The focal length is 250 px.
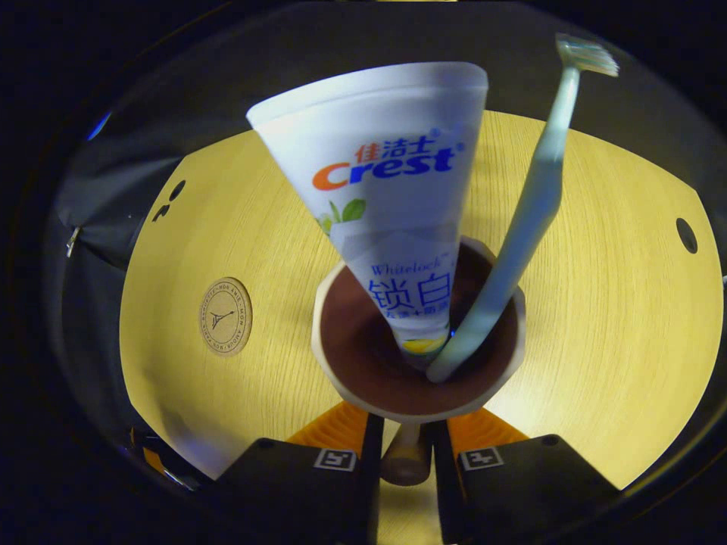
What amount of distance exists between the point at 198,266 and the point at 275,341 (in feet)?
0.550

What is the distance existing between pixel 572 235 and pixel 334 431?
22.3 centimetres

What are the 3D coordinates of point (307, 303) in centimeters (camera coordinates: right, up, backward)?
(-4.6, -2.8, -19.5)

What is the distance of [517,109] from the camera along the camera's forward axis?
186 millimetres

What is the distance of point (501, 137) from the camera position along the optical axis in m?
0.190

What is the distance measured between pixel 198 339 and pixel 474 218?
317 millimetres

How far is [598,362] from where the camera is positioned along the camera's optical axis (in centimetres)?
10.6

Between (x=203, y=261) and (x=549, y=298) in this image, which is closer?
(x=549, y=298)

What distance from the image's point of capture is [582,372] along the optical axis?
110 millimetres

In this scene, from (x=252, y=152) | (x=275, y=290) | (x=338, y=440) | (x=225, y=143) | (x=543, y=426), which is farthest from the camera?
(x=225, y=143)

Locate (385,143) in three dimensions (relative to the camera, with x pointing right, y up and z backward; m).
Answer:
(0.003, 0.027, -0.040)

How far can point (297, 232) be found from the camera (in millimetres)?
220

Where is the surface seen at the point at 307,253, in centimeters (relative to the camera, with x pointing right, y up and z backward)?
(-5.0, 1.9, -21.0)

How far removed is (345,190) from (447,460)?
100mm

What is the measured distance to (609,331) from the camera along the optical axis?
4.32 inches

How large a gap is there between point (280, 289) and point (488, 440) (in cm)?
19.5

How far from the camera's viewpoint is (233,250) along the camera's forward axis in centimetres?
24.4

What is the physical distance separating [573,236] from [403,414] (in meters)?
0.194

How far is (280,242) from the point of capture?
0.223m

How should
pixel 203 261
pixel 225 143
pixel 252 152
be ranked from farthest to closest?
pixel 225 143 > pixel 252 152 > pixel 203 261

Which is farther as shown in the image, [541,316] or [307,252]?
[307,252]

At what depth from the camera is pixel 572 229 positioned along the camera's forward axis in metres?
0.143

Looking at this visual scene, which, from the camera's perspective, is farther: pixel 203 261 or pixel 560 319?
pixel 203 261
